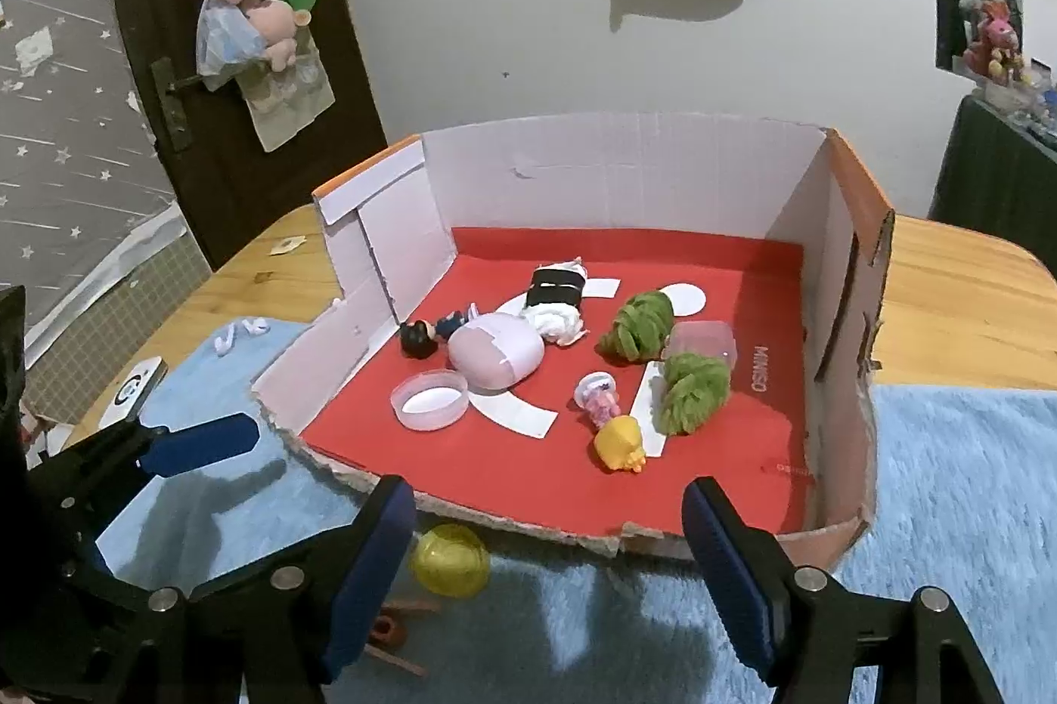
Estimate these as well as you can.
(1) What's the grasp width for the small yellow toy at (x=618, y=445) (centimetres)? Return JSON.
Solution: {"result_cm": 2.0}
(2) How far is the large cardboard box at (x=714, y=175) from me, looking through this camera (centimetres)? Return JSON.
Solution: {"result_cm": 25.1}
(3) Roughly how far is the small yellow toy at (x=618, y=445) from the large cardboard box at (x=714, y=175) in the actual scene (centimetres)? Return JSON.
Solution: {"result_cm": 17.5}
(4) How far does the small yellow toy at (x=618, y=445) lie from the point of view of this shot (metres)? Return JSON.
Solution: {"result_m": 0.187}
